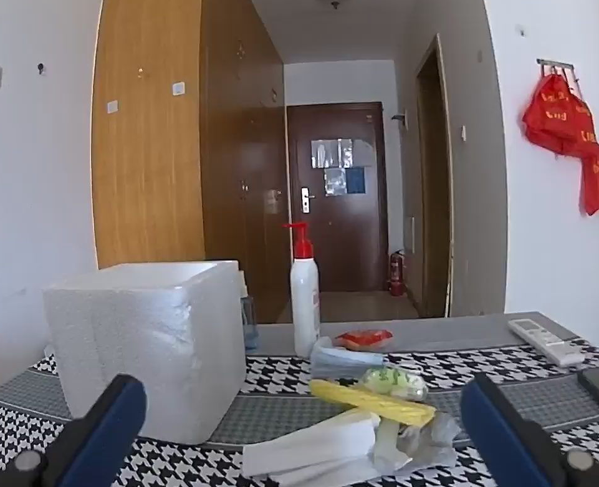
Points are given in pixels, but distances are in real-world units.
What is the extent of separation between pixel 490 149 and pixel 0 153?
77.30 inches

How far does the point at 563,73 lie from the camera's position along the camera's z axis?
1.245m

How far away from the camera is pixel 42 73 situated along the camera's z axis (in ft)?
4.018

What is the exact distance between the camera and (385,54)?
366.9 centimetres

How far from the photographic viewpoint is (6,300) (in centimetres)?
108.1

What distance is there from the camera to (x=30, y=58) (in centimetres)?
113.7

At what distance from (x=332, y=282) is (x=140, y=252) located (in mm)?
2709

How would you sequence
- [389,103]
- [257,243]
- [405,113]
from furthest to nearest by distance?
[389,103], [405,113], [257,243]

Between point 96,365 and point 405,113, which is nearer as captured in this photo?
point 96,365

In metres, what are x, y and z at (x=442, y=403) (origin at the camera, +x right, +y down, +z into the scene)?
(0.163, 0.179, 0.383)

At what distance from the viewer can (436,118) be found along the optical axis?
2.721 m

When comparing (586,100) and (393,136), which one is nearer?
(586,100)

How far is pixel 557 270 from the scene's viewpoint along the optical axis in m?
1.339

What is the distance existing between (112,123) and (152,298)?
162.6 cm

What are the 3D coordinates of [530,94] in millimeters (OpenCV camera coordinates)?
(946, -631, 1281)

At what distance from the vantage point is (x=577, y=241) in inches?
51.74

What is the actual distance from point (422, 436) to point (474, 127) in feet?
5.572

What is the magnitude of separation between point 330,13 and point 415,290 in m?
2.512

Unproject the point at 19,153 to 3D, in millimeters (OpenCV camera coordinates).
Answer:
(-1073, -365, 1153)

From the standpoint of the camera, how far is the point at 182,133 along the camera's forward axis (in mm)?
1576

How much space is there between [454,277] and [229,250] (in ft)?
4.247

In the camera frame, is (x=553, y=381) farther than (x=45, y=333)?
No

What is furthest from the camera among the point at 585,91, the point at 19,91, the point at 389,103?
the point at 389,103
